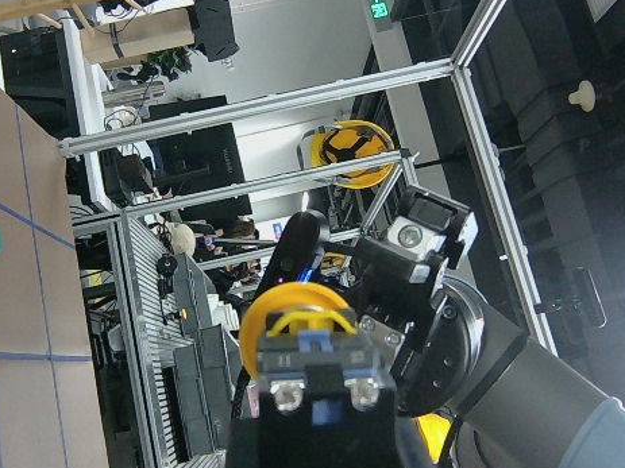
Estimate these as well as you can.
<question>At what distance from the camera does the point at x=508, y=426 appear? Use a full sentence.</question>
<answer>From the viewpoint of this photo, the point at x=508, y=426 is 41.2 cm away.</answer>
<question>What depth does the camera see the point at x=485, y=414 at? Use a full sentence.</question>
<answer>The picture puts the point at x=485, y=414 at a depth of 41.9 cm.</answer>
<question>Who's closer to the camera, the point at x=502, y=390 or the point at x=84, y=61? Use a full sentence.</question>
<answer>Out of the point at x=502, y=390 and the point at x=84, y=61, closest to the camera is the point at x=502, y=390.</answer>
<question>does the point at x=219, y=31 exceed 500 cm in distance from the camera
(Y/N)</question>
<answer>N</answer>
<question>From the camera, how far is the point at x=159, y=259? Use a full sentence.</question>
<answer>Along the camera's viewing axis, the point at x=159, y=259 is 228.5 cm out.</answer>
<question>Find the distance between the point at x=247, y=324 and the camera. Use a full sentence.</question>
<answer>Along the camera's viewing axis, the point at x=247, y=324 is 18.7 cm out.</answer>
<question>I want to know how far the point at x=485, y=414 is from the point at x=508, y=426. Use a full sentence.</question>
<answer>distance from the point at x=485, y=414 to the point at x=508, y=426 is roughly 1.5 cm</answer>
